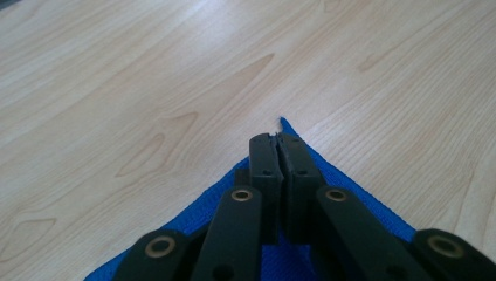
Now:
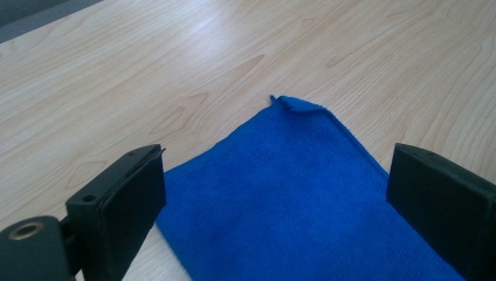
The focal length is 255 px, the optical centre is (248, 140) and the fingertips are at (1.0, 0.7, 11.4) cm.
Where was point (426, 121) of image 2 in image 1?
out of view
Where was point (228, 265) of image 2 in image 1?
out of view
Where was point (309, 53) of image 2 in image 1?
[335, 51]
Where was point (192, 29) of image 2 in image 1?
[178, 19]
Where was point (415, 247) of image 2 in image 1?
out of view
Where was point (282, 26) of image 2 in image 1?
[298, 11]
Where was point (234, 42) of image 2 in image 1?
[233, 36]
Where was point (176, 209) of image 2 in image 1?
out of view
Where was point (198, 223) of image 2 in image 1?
out of view
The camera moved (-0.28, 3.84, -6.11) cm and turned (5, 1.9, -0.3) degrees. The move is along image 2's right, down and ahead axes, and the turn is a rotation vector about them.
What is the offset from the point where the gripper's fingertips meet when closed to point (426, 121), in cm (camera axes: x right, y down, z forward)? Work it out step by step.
Same point in image 1: out of view, so can't triangulate
Depth: about 21.9 cm
Right of the camera: about 15.5 cm
Down from the camera: about -1.7 cm
From the fingertips = (right, down, depth) - fingertips = (15.5, -1.7, 21.9) - (1.0, 0.7, 11.4) = (14.5, -2.4, 10.5) cm
Between the fingers? no
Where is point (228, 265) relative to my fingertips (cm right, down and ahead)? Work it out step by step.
Same point in image 1: out of view, so can't triangulate
Depth: about 15.9 cm
Right of the camera = (x - centre x) * depth / focal length = (228 - 248) * 15.9 / 255 = -1.2 cm
Down from the camera = (y - centre y) * depth / focal length = (265 - 140) * 15.9 / 255 = 7.8 cm
From the fingertips = (right, down, depth) - fingertips = (-1.2, 7.8, 15.9) - (1.0, 0.7, 11.4) = (-2.2, 7.1, 4.5) cm
Between the fingers? no
